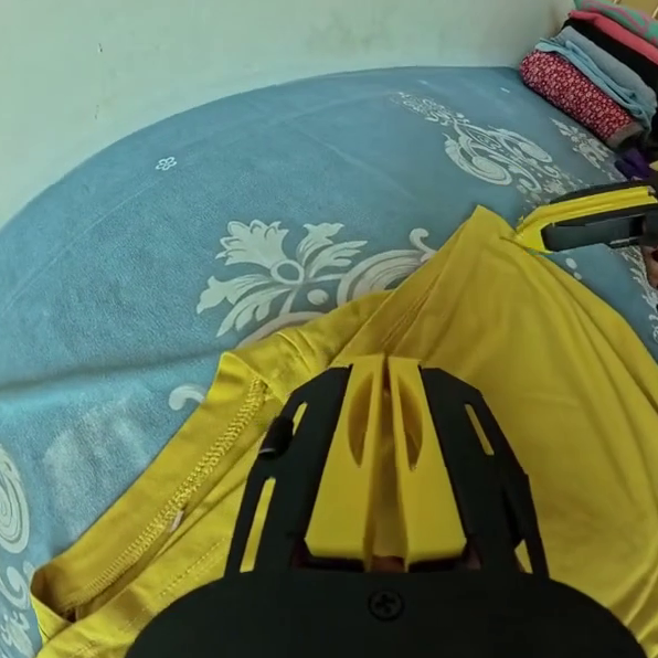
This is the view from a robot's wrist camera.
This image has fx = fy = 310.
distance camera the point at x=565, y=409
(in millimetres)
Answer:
It's 202 mm away.
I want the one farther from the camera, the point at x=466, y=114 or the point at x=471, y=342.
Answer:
I think the point at x=466, y=114.
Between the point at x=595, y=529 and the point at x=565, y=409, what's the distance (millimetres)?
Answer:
roughly 107 mm
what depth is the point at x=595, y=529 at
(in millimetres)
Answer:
Around 148 mm.
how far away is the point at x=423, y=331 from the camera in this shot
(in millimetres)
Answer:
240 mm.
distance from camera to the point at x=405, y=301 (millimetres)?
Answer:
It's about 254 mm away.
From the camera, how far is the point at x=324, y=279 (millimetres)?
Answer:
The point at x=324, y=279 sits about 278 mm away.
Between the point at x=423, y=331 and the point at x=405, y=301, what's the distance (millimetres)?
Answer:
That's roughly 31 mm.
